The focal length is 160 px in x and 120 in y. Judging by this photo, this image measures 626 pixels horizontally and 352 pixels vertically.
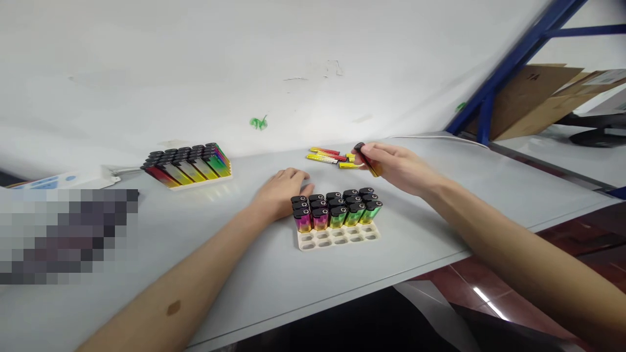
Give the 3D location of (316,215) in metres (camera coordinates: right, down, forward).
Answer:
(0.000, 0.062, 0.184)

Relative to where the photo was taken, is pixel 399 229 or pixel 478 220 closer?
pixel 478 220

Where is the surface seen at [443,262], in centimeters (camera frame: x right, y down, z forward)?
(17.4, 15.6, 21.3)

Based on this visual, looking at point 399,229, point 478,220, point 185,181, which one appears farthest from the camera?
point 185,181

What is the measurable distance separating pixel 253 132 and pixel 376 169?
30.4 centimetres

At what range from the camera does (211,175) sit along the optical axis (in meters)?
0.317

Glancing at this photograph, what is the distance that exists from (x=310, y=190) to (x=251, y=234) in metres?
0.133

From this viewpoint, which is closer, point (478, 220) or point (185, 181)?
point (478, 220)

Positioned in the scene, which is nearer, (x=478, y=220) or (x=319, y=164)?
(x=478, y=220)

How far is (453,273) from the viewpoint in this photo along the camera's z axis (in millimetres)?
780

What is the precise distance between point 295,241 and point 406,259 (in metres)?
0.157

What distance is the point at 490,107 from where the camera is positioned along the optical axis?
1.477ft

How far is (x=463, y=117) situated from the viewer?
50.4 centimetres

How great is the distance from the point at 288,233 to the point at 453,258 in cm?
23.6

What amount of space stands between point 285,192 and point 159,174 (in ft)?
0.764

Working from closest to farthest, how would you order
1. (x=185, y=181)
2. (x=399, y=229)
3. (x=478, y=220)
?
(x=478, y=220) < (x=399, y=229) < (x=185, y=181)

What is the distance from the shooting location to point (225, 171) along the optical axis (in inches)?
12.74

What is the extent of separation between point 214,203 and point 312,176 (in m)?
0.215

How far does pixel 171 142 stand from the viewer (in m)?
0.343

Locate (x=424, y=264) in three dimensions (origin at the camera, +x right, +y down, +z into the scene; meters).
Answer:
(0.145, 0.157, 0.209)

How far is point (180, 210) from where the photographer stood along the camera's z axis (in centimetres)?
28.3

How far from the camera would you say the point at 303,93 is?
330mm

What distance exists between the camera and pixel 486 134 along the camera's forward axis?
481mm
